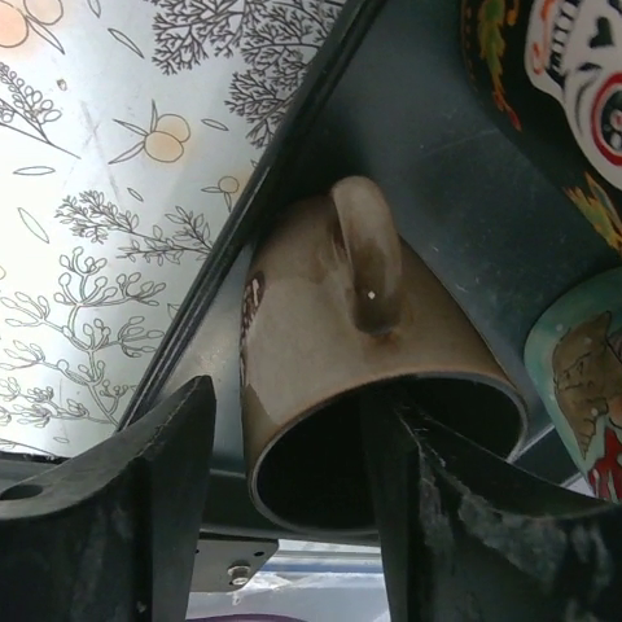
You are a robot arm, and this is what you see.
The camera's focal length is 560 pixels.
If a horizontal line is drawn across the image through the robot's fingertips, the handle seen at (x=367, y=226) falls above it.
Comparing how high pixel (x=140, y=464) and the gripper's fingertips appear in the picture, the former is lower.
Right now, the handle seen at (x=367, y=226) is 2.3 inches from the gripper tips.
